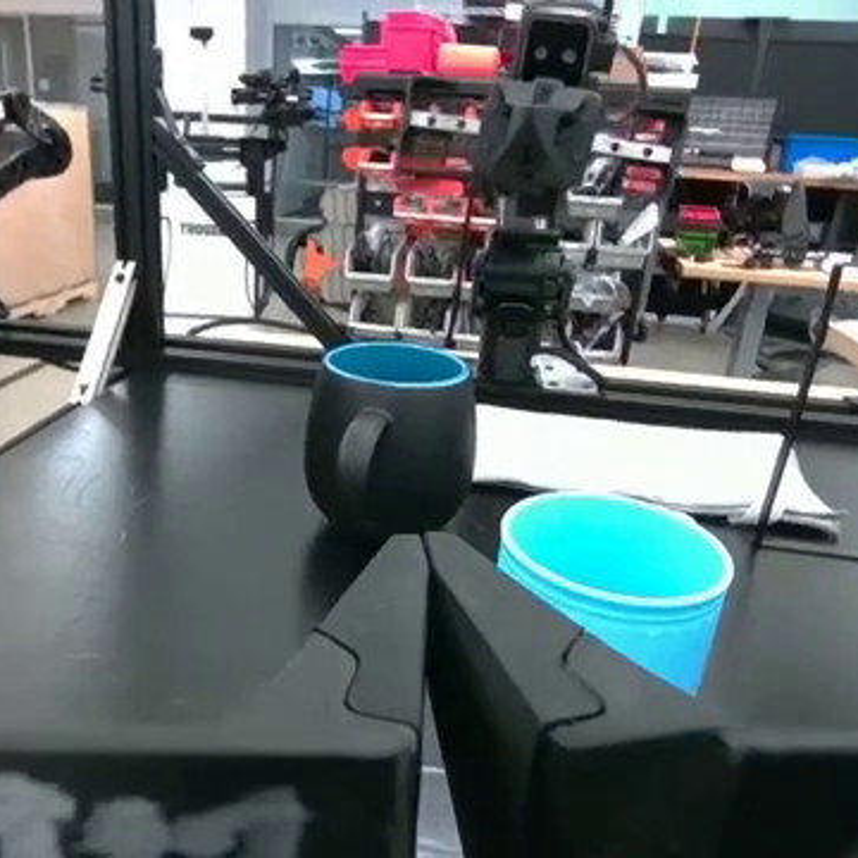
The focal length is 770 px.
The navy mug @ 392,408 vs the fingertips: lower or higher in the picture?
In the picture, the navy mug @ 392,408 appears higher than the fingertips.

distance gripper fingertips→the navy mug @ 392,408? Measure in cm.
The fingertips are 31.5 centimetres from the navy mug @ 392,408.

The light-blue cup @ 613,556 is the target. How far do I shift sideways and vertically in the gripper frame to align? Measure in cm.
The sideways and vertical offset from the gripper's axis to the light-blue cup @ 613,556 is 10.7 centimetres right and 11.3 centimetres down.

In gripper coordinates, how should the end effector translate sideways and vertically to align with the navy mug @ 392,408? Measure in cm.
To center the navy mug @ 392,408 on the tool axis, the gripper moves 1.6 centimetres right and 8.0 centimetres down.

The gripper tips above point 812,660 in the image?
Yes.

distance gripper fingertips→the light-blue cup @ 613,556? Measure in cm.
The fingertips are 25.4 centimetres from the light-blue cup @ 613,556.

